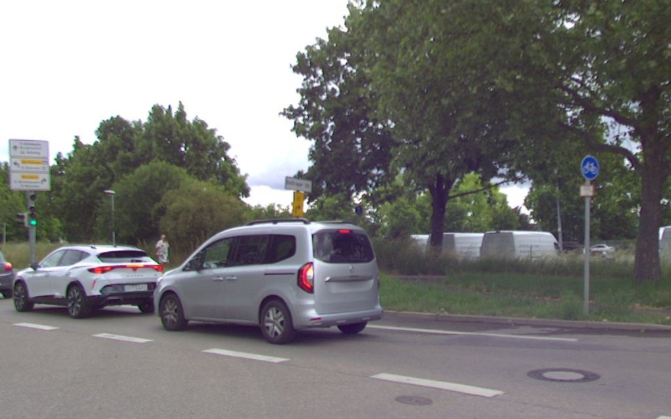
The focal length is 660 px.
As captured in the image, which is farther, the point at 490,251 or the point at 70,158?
the point at 70,158

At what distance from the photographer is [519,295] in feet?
51.7

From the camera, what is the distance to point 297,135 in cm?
3045

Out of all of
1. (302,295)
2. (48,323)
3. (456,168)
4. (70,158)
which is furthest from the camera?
(70,158)

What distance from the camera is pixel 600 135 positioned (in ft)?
71.1

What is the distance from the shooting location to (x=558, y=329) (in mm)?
11065

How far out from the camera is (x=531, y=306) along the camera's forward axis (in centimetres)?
1256

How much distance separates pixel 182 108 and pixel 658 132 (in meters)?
31.3

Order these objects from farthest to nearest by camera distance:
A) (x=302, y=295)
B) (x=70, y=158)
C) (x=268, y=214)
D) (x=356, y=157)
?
(x=70, y=158), (x=268, y=214), (x=356, y=157), (x=302, y=295)

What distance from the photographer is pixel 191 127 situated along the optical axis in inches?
1729

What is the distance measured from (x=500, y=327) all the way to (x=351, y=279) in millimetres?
3479

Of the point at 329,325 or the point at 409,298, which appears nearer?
the point at 329,325

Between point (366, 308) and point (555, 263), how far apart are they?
16.8 meters

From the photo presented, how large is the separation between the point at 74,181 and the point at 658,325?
4087 centimetres

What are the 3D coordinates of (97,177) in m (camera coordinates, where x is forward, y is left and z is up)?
(43.17, 14.87, 1.94)

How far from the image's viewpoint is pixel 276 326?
383 inches

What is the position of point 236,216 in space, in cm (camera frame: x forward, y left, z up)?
(3363, 491, -35)

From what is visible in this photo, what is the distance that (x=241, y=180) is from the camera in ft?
144

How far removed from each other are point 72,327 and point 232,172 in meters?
30.4

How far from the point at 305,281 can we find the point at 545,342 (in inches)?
145

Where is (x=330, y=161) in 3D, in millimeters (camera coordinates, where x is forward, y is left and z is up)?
(25383, 129, 1780)

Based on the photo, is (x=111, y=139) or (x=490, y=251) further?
(x=111, y=139)

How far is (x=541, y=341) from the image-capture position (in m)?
9.56
